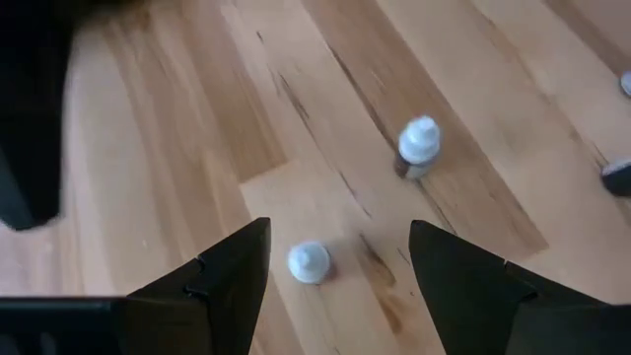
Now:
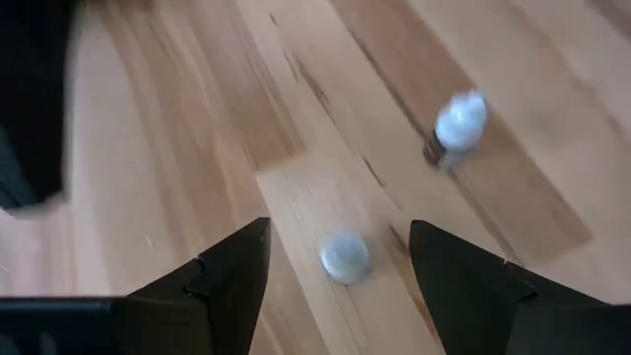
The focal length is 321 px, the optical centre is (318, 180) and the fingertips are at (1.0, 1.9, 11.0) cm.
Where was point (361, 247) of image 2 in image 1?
[326, 252]
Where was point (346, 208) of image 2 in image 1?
[321, 216]
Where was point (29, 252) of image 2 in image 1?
[43, 253]
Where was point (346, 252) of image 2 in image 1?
[314, 256]
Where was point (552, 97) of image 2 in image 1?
[517, 110]
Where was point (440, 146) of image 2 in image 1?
[404, 160]
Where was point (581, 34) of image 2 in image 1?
[548, 47]
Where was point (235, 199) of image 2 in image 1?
[221, 208]
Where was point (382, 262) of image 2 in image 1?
[351, 265]
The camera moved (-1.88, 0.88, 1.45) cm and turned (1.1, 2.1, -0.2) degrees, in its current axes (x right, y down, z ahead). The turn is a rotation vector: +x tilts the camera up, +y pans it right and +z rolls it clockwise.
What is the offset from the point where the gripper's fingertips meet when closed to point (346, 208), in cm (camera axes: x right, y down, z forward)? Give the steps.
Match in image 1: (321, 216)
Lens distortion: small
Without the rotation = (321, 216) rotated by (-1.1, -2.1, 0.2) degrees = (309, 222)
Shift in x = 309 - 346 = -37 px
Pixels from centre = 309 - 318 = -9 px
Depth = (focal length * move right - pixels from centre * move ahead) / shift = (321 * (-1.88) - (-9) * 1.45) / (-37) = (-603.48 - (-13.05)) / (-37) = -590.43 / (-37) = 16.0 cm
Right of the camera = (x - centre x) * depth / focal length = (346 - 318) * 16.0 / 321 = 1.4 cm
Down from the camera = (y - centre y) * depth / focal length = (208 - 180) * 16.0 / 321 = 1.4 cm
From the fingertips = (right, down, depth) - fingertips = (1.4, 1.4, 16.0) - (1.0, 1.9, 11.0) = (0.4, -0.5, 5.0) cm
If I closed now, would that point be between the fingertips? no
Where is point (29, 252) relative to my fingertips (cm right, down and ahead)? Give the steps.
Match in image 1: (43, 253)
Lens distortion: small, but there's too little parallax to triangulate reliably
Depth by eye ~ 16.7 cm
Right of the camera ~ -15.3 cm
Down from the camera ~ 3.8 cm
From the fingertips = (right, down, depth) - fingertips = (-15.3, 3.8, 16.7) - (1.0, 1.9, 11.0) = (-16.3, 1.9, 5.7) cm
If I closed now, would that point be between the fingertips? no
